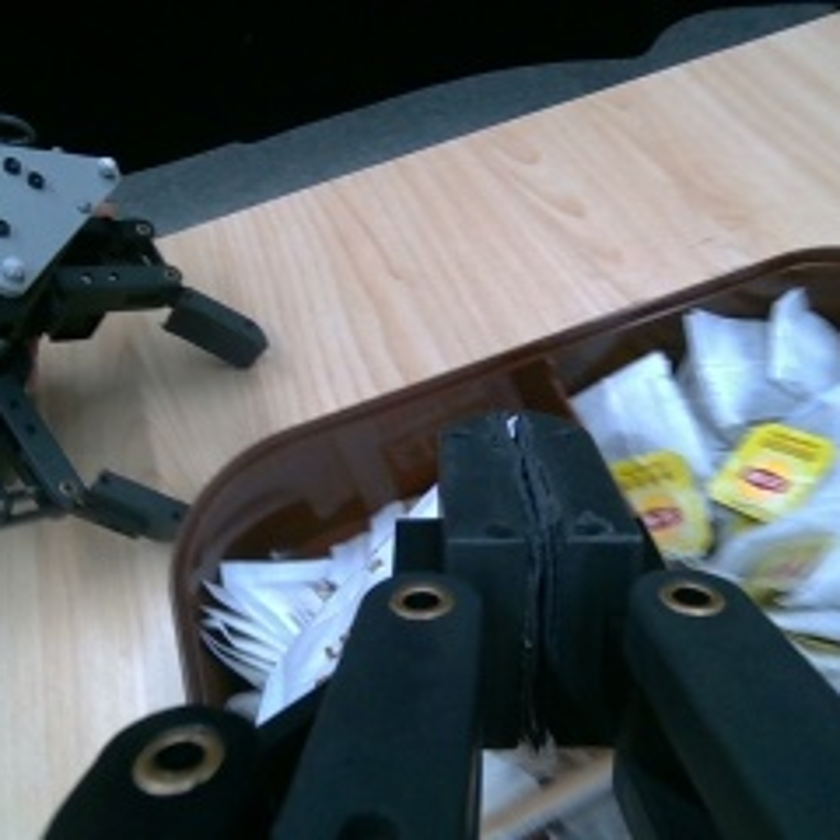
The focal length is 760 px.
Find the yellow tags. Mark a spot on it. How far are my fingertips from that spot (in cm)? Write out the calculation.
Where the fingertips would meet: at (503, 464), depth ~ 11.2 cm
Yellow tags: at (775, 470), depth ~ 22.2 cm
Ahead = object depth - fingertip depth = 22.2 - 11.2 = 11.0 cm
Right of the fingertips ~ 8.8 cm
Down from the fingertips ~ 0.8 cm
Distance = sqrt(ahead**2 + right**2 + down**2) = sqrt(11.0**2 + 8.8**2 + 0.8**2) = 14.1 cm
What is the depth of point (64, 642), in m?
0.27
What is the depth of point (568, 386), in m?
0.25
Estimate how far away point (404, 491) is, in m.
0.27
